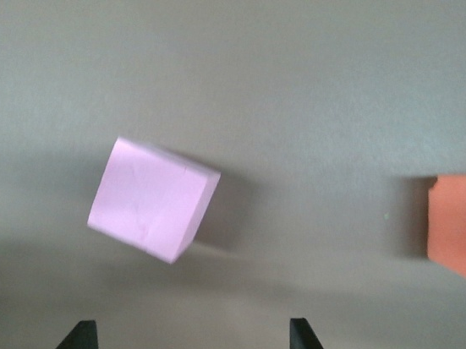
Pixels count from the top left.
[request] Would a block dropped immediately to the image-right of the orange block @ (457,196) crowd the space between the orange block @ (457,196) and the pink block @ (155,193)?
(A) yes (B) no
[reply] (B) no
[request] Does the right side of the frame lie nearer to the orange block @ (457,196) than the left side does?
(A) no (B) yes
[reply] (B) yes
